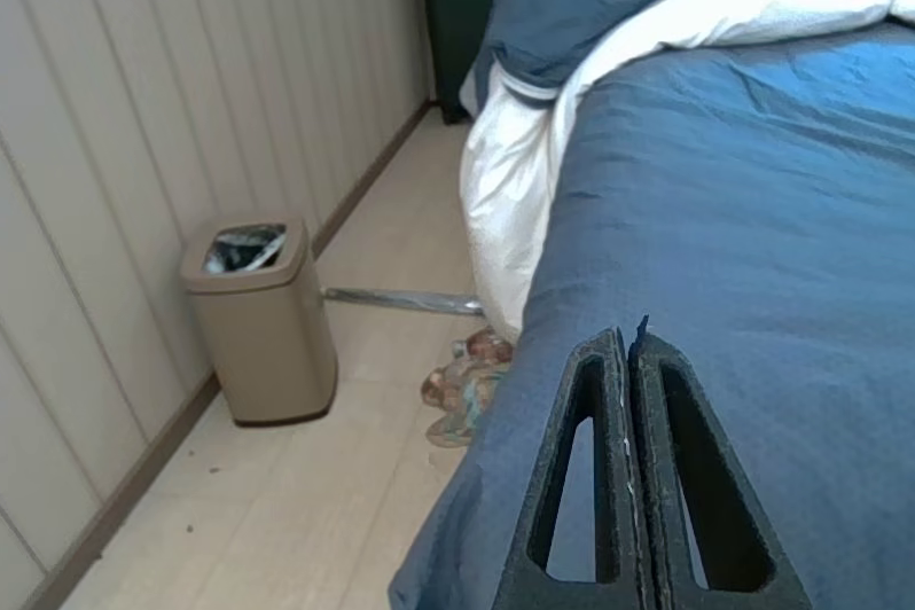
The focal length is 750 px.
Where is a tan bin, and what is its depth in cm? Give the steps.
Pixel: (260, 306)
Opposite edges: (204, 335), (322, 306)
Apparent size = sqrt((322 - 204)**2 + (335 - 306)**2) = 122 px
True size ~ 17.4 cm
Depth = focal length * true size / apparent size = 750 * 17.4 / 122 = 107.0 cm
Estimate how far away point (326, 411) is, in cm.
121.8
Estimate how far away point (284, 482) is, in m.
1.096
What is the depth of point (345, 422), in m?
1.196
